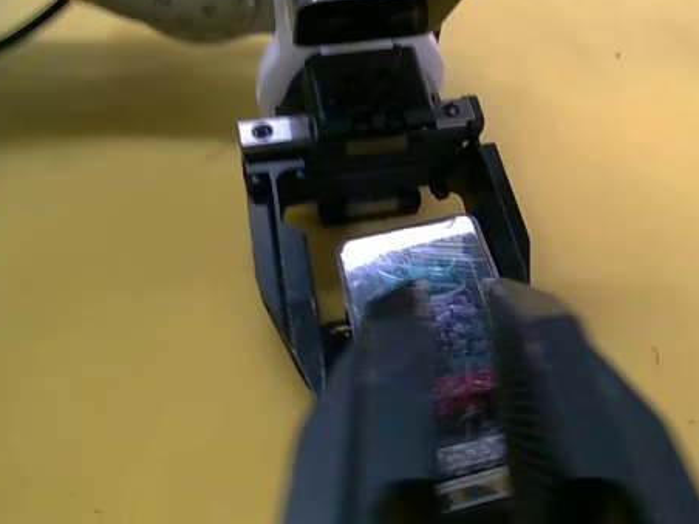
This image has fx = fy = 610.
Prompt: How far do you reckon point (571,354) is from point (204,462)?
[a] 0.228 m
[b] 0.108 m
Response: [b] 0.108 m

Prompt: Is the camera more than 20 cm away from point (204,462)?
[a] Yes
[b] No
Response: [b] No

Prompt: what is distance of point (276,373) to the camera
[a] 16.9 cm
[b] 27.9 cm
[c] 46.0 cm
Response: [a] 16.9 cm

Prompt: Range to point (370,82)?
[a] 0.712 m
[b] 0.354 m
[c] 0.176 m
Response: [c] 0.176 m

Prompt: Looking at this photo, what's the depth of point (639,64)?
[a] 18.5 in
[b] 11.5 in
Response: [b] 11.5 in

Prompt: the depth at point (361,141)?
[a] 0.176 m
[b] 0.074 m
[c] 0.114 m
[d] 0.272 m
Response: [a] 0.176 m

